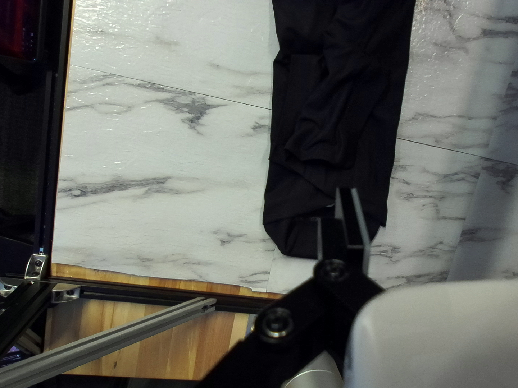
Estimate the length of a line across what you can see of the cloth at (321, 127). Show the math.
Actual size ≈ 18.8 cm
Edge pixels: (271, 125), (396, 130)
Size in pixels = √((396 - 271)² + (130 - 125)²) = 125 px
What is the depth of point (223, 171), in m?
0.54
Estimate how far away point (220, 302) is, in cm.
57.9
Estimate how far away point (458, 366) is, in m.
0.06
